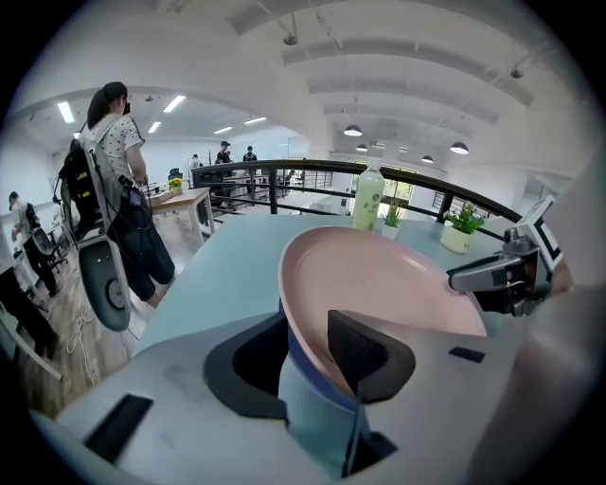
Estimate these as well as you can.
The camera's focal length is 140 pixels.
Looking at this photo, would you say point [428, 167] is nearer to the camera than point [359, 168]? No
Point [275, 219] is how far from the camera? About 0.543 metres
Distance from camera: which is greater, point [276, 290] or point [398, 251]? Point [276, 290]
